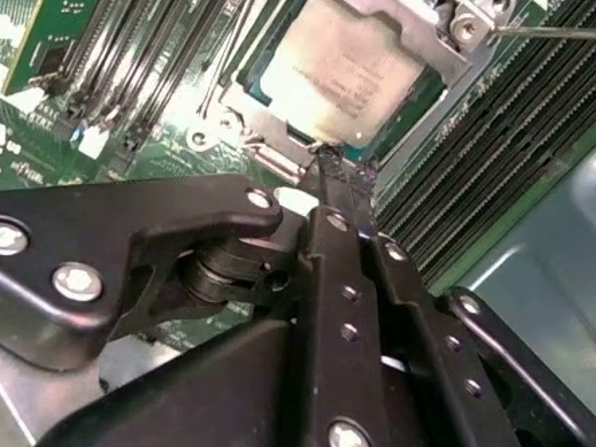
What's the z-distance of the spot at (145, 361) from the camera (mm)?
It's roughly 264 millimeters from the lens.
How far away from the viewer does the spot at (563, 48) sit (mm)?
Looks like 173 millimeters.
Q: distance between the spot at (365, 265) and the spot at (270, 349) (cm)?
Approximately 4.6 centimeters.
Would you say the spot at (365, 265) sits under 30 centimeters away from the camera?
Yes
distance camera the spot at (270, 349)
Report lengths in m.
About 0.082 meters from the camera.
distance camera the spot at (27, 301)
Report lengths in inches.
I'd estimate 2.5 inches.
